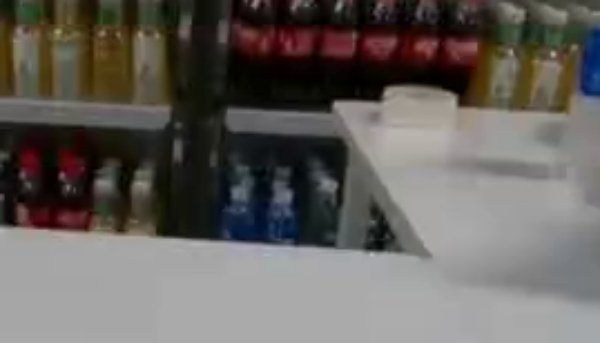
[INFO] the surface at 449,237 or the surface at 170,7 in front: the surface at 449,237
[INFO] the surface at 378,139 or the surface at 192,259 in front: the surface at 192,259
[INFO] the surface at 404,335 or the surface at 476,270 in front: the surface at 404,335
